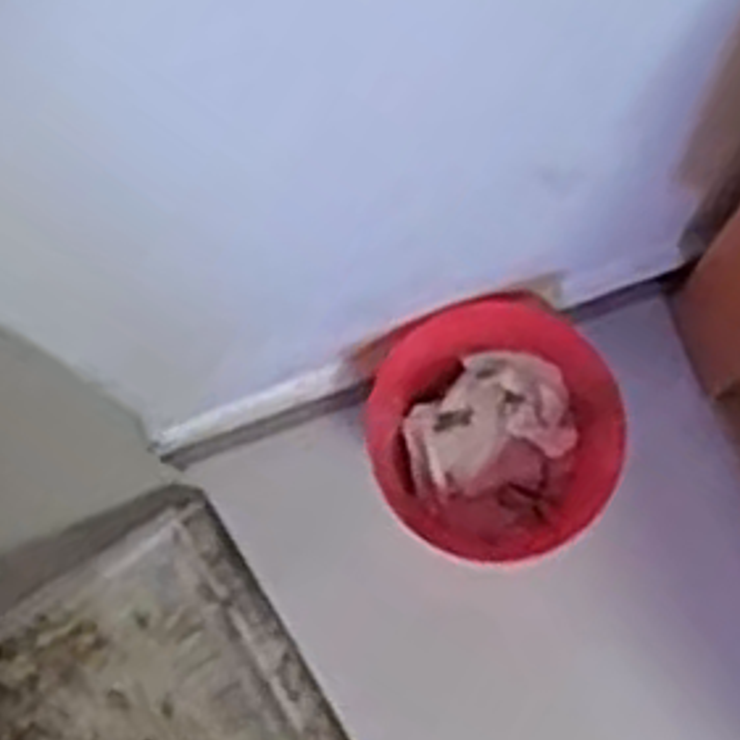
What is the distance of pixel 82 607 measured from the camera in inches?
40.86

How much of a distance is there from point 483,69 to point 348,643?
44.1 centimetres

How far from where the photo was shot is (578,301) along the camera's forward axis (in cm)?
96.9

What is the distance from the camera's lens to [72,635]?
103.6cm

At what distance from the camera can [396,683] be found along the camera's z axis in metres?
1.017

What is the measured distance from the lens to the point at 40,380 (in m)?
1.130

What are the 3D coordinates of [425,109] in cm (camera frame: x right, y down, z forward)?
(2.6, -12.5, 73.8)

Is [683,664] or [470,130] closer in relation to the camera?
[470,130]

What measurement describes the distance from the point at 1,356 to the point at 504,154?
53.0 cm

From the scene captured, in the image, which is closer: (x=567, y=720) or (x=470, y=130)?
(x=470, y=130)

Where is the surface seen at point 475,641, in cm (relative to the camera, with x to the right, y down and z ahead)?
(6.8, 17.2, 100.8)

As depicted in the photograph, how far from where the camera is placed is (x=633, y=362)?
98.8 cm

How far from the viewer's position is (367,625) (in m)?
1.026

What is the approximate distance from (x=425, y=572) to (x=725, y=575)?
192mm

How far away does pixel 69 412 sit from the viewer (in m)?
1.143

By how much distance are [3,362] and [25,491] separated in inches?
3.86

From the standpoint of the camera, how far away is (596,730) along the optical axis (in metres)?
0.992

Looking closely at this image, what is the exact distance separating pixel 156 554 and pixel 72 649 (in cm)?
7.9

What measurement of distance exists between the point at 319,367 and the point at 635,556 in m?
0.236

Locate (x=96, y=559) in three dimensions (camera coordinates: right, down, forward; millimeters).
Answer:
(-179, 123, 1044)
